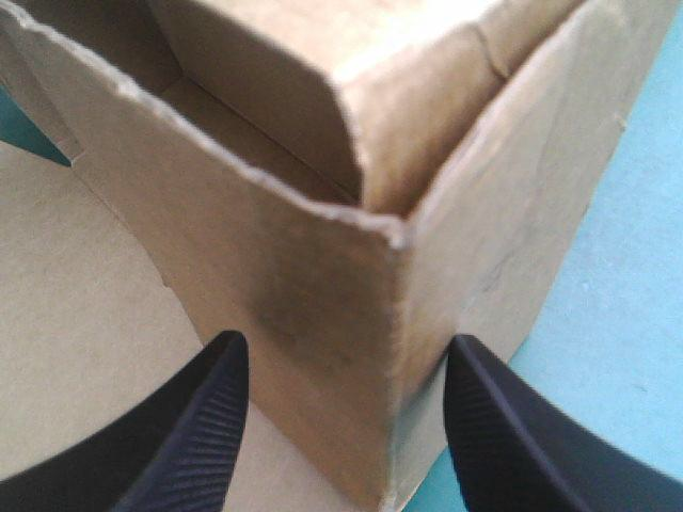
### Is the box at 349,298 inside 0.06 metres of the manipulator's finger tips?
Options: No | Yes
Yes

